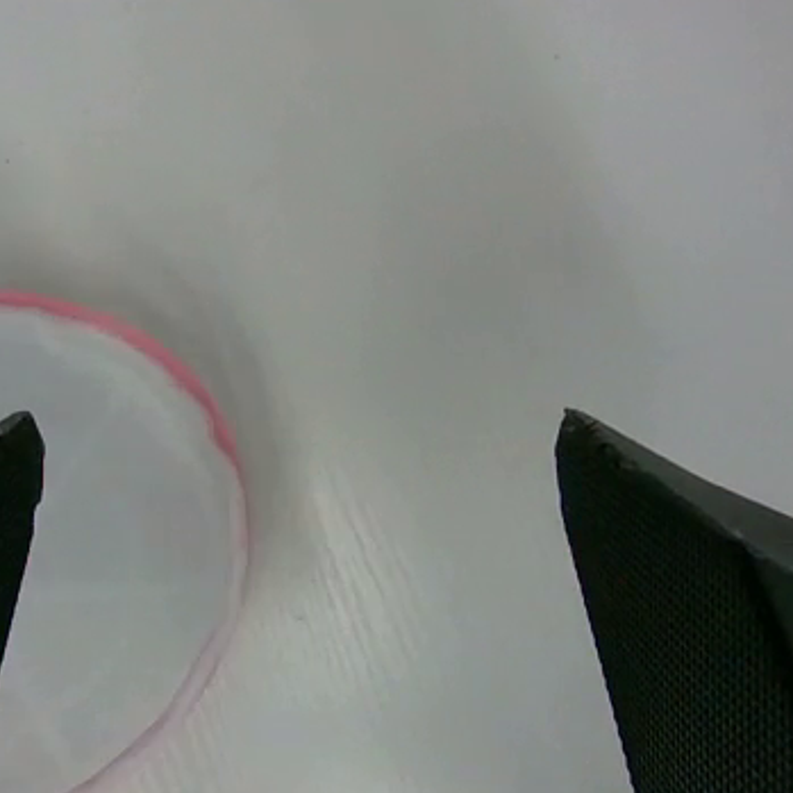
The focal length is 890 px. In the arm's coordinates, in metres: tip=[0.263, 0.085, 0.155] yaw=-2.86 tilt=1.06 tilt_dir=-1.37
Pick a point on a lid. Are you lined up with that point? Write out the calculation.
Lid: pixel (96, 539)
Where the gripper would land, going straight down: (234, 461)
Error right in the image ≈ -0.043 m
Error up in the image ≈ -0.024 m
Image right, in the arm's axes = (cos(yaw), sin(yaw)) = (cos(-2.86), sin(-2.86)) = (-0.961, -0.278)
Image up, in the arm's axes = (-sin(yaw), cos(yaw)) = (0.278, -0.961)
Move = error right × image right + error up × image up = -0.043 × (-0.961, -0.278) + (-0.024) × (0.278, -0.961) = (0.035, 0.035) m
New position = tip + move = (0.263, 0.085) + (0.035, 0.035) = (0.298, 0.120) m
Distance to move = √(0.035² + 0.035²) = 0.049 m
Lined up (within 0.02 m)? 0.049 ≥ 0.02, so no
